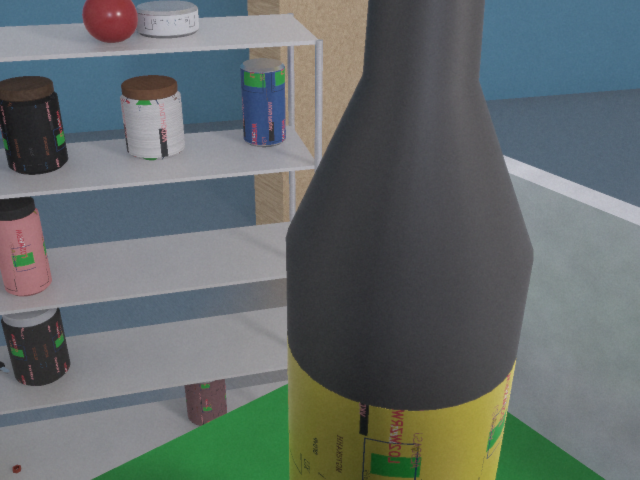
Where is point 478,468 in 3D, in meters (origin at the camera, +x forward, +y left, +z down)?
(0.230, -0.051, 0.073)

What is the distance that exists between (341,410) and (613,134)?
333.2 centimetres

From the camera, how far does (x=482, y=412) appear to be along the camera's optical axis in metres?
0.22

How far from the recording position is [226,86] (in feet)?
10.73

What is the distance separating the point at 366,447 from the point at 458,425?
0.093ft

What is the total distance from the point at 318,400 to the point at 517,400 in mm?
314

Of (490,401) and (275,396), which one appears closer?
(490,401)

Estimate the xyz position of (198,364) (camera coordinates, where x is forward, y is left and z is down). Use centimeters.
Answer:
(120.3, 20.4, 20.9)

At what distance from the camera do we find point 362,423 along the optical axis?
0.21m

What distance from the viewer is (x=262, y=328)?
4.247 ft

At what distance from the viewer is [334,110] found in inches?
87.21

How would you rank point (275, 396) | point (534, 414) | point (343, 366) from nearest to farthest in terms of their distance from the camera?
point (343, 366)
point (275, 396)
point (534, 414)

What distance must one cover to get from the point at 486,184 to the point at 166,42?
81.9cm

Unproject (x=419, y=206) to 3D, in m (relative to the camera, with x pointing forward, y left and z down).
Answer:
(0.187, -0.026, -0.009)

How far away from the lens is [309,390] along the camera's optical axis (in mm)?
223

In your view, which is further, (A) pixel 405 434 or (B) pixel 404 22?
(A) pixel 405 434

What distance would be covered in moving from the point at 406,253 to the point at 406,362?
32mm

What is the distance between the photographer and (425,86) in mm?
183

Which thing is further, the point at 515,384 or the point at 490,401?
the point at 515,384

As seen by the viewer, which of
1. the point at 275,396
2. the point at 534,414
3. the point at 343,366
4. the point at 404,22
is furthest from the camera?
the point at 534,414

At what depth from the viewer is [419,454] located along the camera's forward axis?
0.707ft

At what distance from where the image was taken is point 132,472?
0.38 metres

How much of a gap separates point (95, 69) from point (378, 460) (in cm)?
314.0
